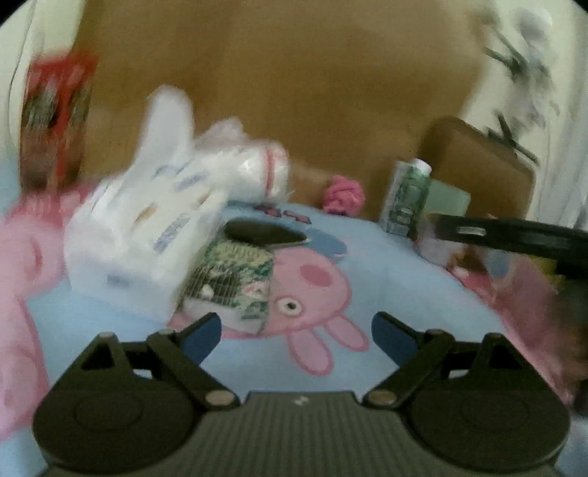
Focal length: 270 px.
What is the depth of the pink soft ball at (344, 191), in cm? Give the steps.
Actual span ≈ 6.1 cm
Endpoints: (340, 215), (347, 177)
Span in pixels = √((347 - 340)² + (215 - 177)²) = 39 px
Depth = focal length · actual span / span in pixels = 270 · 6.1 / 39 = 42.2 cm
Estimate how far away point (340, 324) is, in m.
0.204
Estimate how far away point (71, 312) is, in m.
0.130
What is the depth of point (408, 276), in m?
0.304
